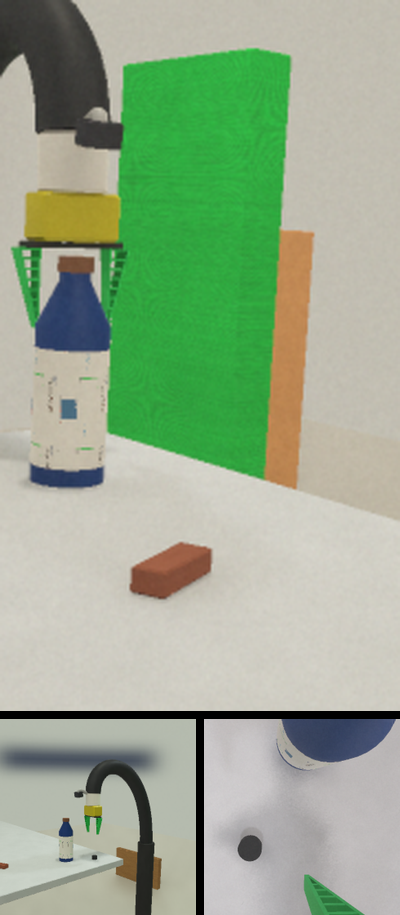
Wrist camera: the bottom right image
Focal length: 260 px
Prompt: closest to cam between the bottle @ column 333, row 723 and the cap @ column 249, row 848? Answer in a sentence.
Response: The nearer one is the bottle.

Prompt: Tell me the distance from the camera to the point at column 208, row 890. Tell me briefly.
Response: 28.0 cm from the camera.

Prompt: Say the depth of the point at column 384, row 744. Tell me briefly.
Response: 28.2 cm, roughly.

